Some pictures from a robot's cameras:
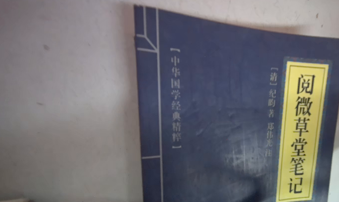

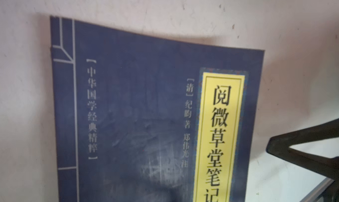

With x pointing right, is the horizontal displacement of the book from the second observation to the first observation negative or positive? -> Positive
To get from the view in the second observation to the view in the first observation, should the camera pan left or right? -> Left
